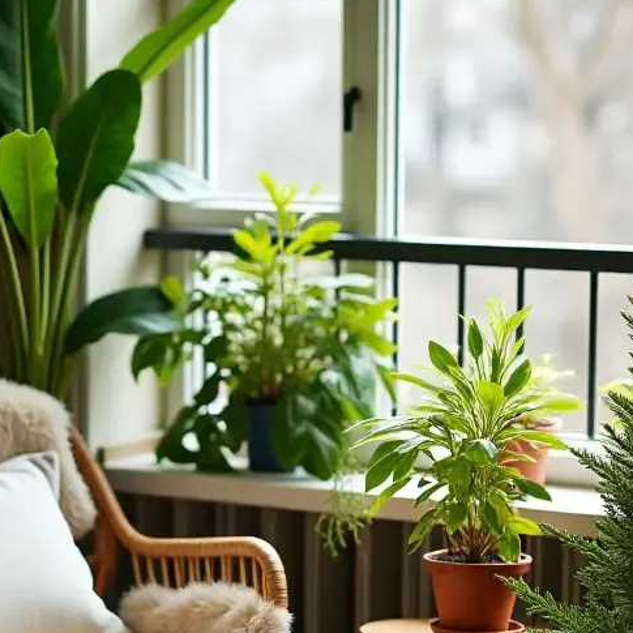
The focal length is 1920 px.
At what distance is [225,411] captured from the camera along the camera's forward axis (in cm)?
381

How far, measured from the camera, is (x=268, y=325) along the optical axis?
12.3ft

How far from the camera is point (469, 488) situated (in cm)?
321

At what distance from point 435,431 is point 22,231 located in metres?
0.88

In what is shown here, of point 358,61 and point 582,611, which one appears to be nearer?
point 582,611

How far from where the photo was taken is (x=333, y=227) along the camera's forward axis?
3734 mm

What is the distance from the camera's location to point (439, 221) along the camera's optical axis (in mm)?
3906

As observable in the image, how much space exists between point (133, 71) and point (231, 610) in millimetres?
1075

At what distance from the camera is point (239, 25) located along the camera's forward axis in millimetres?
4062

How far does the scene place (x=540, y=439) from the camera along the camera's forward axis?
3.26m

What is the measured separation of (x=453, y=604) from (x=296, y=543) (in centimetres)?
67

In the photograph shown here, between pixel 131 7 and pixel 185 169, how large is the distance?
1.22ft

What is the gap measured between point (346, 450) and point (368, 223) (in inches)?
19.9

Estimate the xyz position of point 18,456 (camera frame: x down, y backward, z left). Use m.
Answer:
(0.27, -3.65, 0.57)

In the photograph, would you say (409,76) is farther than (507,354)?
Yes

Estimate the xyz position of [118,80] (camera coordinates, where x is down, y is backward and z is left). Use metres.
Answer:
(-0.45, -3.66, 0.38)

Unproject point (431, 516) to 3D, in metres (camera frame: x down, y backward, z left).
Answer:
(0.34, -3.27, -0.20)

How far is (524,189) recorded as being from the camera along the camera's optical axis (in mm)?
3862

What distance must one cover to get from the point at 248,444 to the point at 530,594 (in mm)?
928

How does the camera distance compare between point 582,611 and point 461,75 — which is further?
point 461,75

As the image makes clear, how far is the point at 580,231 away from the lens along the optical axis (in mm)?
3864
